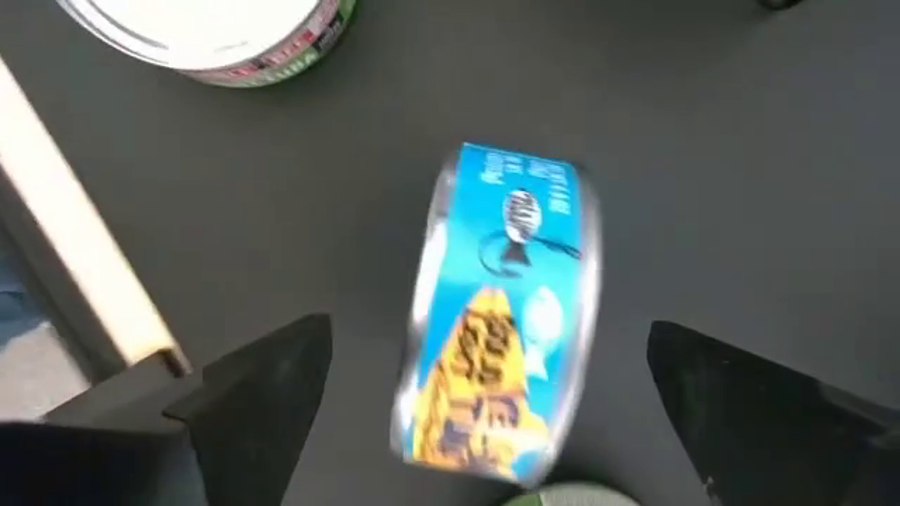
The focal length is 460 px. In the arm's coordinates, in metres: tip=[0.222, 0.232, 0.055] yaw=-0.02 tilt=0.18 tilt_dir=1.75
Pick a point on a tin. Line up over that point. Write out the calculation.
Tin: pixel (508, 280)
Spot straight below the gripper: (495, 332)
Gap right in the picture ≈ 0.001 m
Gap up in the picture ≈ 0.017 m
Picture right, in the arm's axes = (cos(yaw), sin(yaw)) = (cos(-0.02), sin(-0.02)) = (1.000, -0.020)
Picture up, in the arm's axes = (-sin(yaw), cos(yaw)) = (0.020, 1.000)
Move = gap right * picture right + gap up * picture up = 0.001 * (1.000, -0.020) + 0.017 * (0.020, 1.000) = (0.001, 0.017) m
Target = tip + move = (0.222, 0.232) + (0.001, 0.017) = (0.223, 0.249) m
Distance to move = sqrt(0.001^2 + 0.017^2) = 0.017 m
Lined up to begin with (within 0.02 m)? 0.017 < 0.02, so yes
